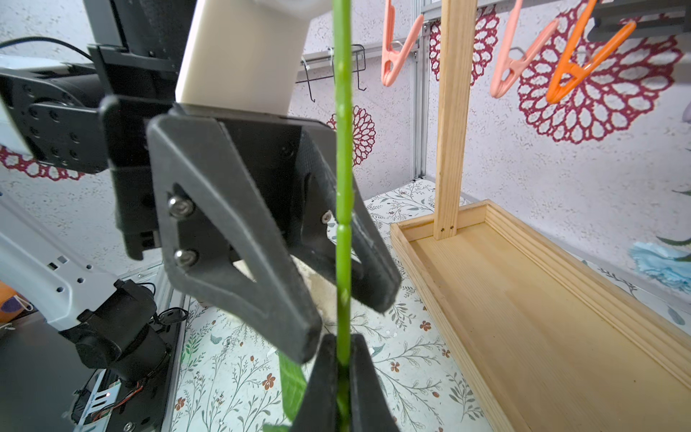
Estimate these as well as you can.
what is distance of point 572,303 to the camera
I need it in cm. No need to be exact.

I'd say 37 cm.

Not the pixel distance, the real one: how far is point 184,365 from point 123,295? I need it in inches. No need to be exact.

~6 in

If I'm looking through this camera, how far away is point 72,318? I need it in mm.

It's roughly 289 mm from the lens.

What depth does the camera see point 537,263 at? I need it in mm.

Approximately 440 mm.

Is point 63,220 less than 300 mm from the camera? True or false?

False.

